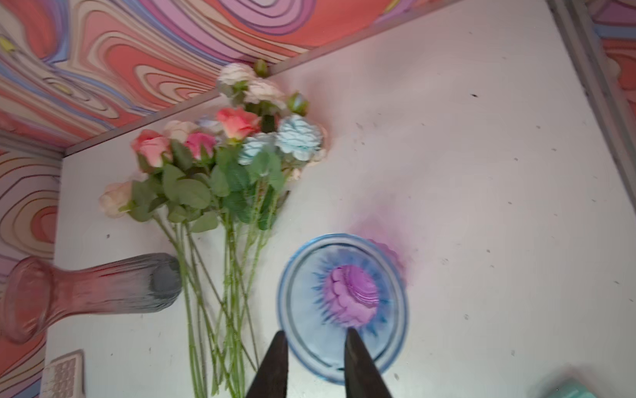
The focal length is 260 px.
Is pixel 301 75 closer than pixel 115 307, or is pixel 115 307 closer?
pixel 115 307

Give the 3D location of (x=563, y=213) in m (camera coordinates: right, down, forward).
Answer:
(0.314, 0.017, 0.341)

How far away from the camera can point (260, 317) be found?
0.444 meters

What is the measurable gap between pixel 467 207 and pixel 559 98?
18.4 centimetres

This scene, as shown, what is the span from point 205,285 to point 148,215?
20.7 centimetres

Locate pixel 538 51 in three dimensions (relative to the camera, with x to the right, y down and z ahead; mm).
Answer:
(318, -199, 379)

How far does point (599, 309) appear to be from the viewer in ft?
1.037

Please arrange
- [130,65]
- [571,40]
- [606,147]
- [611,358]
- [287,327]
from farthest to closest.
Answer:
1. [130,65]
2. [571,40]
3. [606,147]
4. [611,358]
5. [287,327]

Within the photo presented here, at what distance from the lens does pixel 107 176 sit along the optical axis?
624 mm

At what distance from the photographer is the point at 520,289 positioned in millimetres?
342

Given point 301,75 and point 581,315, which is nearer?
point 581,315

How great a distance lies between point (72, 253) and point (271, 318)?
0.555m

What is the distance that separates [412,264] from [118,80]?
651mm

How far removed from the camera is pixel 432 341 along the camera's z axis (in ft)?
1.187

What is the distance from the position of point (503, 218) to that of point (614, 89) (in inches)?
9.08

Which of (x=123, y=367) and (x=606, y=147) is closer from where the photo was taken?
(x=606, y=147)

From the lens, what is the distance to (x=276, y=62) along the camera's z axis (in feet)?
1.768

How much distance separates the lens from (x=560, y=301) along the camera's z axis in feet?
1.075

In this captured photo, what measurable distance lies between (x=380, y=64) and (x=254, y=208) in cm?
31.8

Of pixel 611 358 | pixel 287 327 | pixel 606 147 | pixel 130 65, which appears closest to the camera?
pixel 287 327

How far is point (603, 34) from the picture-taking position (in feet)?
1.231

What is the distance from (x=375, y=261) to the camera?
198 mm

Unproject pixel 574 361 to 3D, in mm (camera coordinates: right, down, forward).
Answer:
(303, 179, 315)
